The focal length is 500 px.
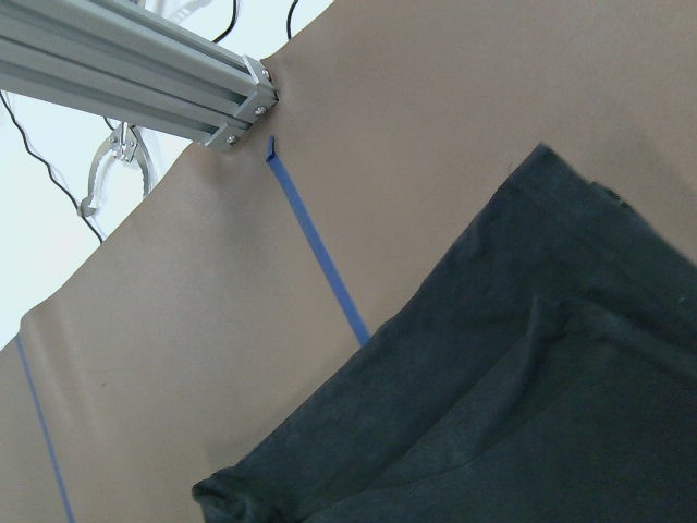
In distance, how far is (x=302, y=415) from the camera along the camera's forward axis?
0.331m

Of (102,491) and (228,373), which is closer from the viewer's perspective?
(228,373)

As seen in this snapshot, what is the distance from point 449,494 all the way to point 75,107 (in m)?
0.304

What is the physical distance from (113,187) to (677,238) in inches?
23.91

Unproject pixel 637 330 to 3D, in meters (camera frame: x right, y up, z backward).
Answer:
(0.137, -0.034, -0.239)

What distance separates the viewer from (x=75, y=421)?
49.3 centimetres

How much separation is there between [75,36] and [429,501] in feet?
1.021

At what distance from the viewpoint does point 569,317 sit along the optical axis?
0.255 metres

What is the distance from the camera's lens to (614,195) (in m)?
0.254

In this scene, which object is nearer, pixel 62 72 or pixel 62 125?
pixel 62 72

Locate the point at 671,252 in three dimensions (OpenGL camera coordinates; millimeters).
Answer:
(151, 4, -236)

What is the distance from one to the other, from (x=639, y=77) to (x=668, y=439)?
17.5 centimetres

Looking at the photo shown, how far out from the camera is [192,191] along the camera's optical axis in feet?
1.349

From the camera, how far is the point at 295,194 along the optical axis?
35.8cm

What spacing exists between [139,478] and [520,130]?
41.8 centimetres

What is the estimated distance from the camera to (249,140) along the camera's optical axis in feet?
1.240

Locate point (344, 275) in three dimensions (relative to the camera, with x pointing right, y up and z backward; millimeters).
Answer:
(-3, -10, -337)

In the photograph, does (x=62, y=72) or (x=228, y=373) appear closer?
(x=62, y=72)

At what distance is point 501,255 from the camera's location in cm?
27.6

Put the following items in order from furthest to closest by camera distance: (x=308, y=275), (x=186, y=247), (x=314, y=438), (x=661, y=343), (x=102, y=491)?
(x=102, y=491) > (x=186, y=247) > (x=308, y=275) > (x=314, y=438) > (x=661, y=343)

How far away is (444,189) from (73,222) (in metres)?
0.569

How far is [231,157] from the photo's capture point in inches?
15.33

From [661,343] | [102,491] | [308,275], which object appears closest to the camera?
[661,343]
